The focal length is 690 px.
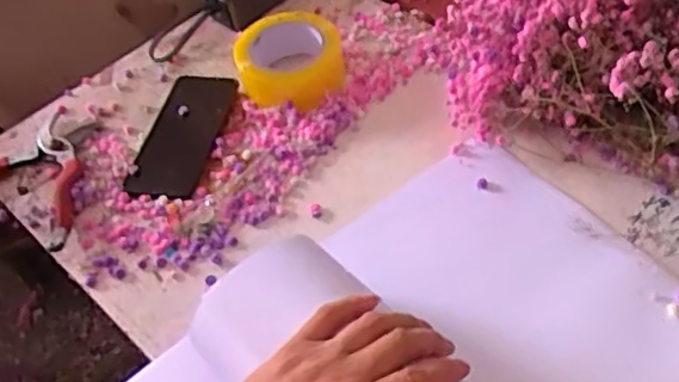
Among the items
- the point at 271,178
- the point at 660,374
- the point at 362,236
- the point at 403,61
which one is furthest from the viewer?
the point at 403,61

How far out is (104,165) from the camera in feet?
2.460

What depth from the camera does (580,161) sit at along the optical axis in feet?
2.165

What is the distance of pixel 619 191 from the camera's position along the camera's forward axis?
0.636m

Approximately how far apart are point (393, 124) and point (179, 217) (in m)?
0.239

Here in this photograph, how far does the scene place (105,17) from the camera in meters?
1.202

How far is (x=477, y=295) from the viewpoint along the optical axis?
560 mm

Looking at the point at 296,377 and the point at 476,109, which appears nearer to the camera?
the point at 296,377

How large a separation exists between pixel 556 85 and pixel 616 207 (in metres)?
0.127

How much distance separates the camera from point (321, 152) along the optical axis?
717 millimetres

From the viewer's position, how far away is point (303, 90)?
0.752 meters

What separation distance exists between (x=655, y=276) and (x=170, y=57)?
604mm

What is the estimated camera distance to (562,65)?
66.4 centimetres

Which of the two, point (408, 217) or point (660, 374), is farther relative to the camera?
point (408, 217)

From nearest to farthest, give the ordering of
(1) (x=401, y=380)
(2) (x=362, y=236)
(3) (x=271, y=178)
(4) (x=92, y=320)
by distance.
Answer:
(1) (x=401, y=380) < (2) (x=362, y=236) < (3) (x=271, y=178) < (4) (x=92, y=320)

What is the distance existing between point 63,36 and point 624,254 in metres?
0.995

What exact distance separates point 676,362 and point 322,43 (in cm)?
48.7

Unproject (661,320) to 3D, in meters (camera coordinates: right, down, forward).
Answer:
(0.258, 0.104, 0.542)

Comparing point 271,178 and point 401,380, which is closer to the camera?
point 401,380

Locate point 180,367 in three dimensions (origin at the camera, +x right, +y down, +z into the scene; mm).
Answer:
(-133, 148, 600)

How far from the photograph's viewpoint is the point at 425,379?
0.431m

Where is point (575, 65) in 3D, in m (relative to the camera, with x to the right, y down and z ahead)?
(0.227, -0.121, 0.648)

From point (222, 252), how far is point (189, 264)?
1.24 inches
